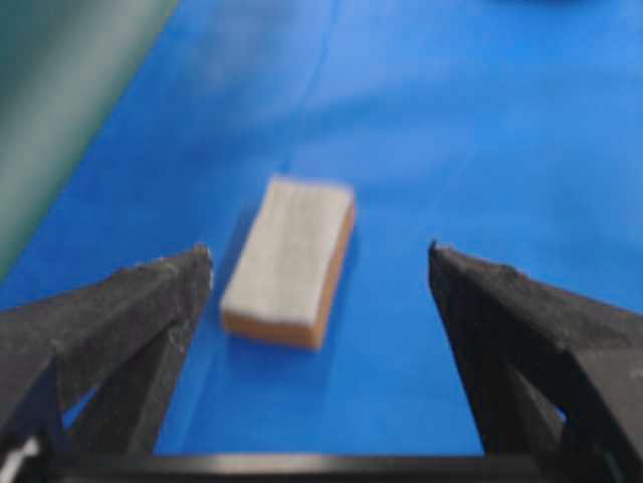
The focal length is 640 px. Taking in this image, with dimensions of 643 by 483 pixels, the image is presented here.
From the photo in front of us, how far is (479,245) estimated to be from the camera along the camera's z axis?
406 mm

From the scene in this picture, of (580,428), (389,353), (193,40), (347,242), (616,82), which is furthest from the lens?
(193,40)

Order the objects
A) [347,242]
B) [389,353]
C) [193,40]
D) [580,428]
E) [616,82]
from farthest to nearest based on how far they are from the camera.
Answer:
[193,40] → [616,82] → [347,242] → [389,353] → [580,428]

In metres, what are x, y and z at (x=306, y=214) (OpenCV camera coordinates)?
(-0.002, -0.013, 0.384)

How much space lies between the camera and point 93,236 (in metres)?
0.446

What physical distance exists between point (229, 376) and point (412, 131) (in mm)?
239

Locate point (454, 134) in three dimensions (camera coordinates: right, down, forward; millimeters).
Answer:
(109, -78, 482)

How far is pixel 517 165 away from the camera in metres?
0.451

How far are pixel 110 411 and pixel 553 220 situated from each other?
34.8cm

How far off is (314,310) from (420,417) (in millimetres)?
78

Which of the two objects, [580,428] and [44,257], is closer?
[580,428]

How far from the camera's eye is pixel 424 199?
1.442ft

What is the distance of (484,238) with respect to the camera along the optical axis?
0.409 meters

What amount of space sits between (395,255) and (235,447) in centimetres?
15.6

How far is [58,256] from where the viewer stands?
0.437 meters

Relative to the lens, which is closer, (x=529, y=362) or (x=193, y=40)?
(x=529, y=362)

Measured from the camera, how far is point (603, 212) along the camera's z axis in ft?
1.349

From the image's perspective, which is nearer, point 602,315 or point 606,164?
point 602,315

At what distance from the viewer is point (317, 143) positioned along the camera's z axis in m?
0.493

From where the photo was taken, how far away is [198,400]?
355mm

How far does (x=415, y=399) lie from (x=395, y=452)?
0.031 metres

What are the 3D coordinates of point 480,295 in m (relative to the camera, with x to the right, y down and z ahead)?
(0.033, 0.011, 0.124)

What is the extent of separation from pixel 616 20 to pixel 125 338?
580 millimetres
